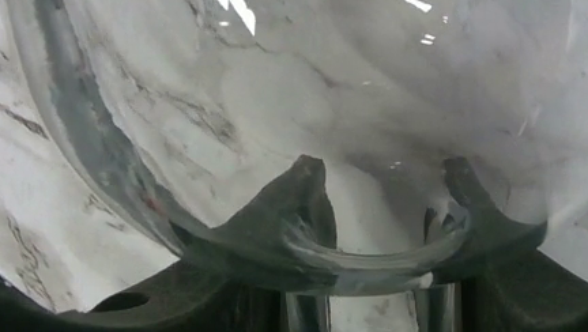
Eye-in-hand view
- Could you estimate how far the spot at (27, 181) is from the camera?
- 22.2 cm
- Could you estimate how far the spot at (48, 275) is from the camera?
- 24.2 cm
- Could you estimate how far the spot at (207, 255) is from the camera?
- 9.9 cm
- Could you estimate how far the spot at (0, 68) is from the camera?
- 20.1 cm
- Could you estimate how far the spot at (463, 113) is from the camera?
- 13.8 cm
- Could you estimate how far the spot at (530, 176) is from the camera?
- 13.8 cm
